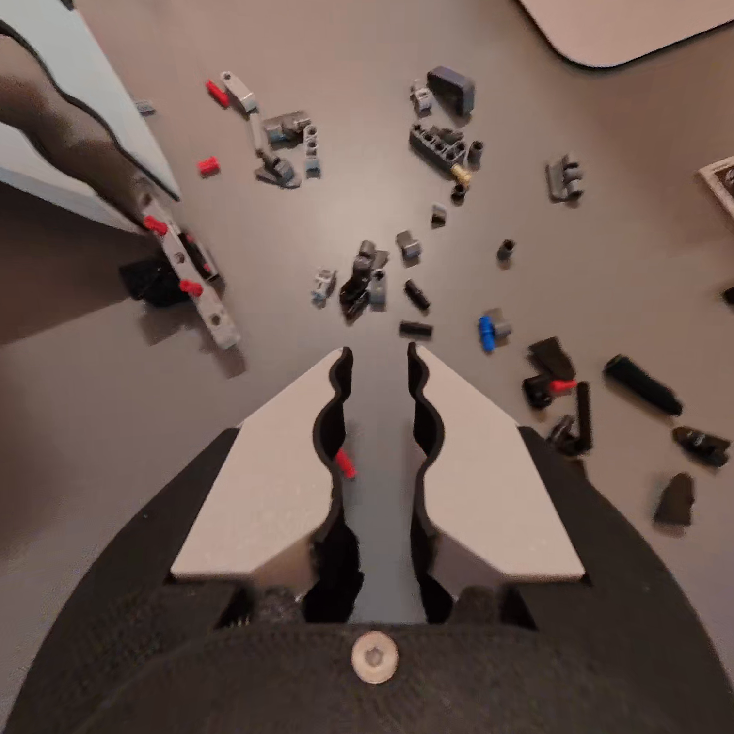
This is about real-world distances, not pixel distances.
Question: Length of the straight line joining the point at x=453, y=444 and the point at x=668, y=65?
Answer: about 29.3 centimetres

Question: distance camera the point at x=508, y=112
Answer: about 22.6 centimetres

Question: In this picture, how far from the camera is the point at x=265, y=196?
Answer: about 21.2 centimetres

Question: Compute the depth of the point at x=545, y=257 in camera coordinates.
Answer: about 20.1 centimetres

